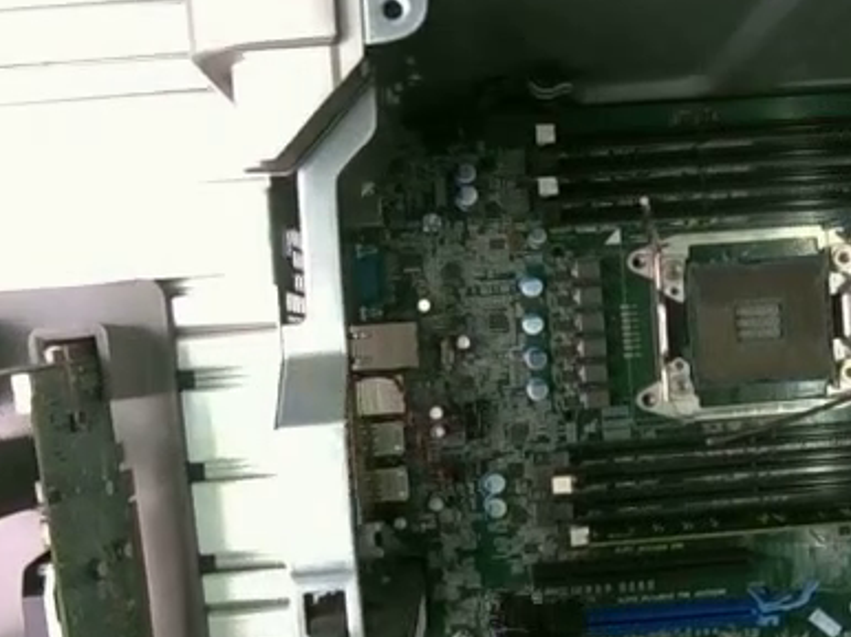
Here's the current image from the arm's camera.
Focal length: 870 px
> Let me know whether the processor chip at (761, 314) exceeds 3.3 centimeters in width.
yes
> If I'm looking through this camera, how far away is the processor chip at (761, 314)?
about 35.1 centimeters
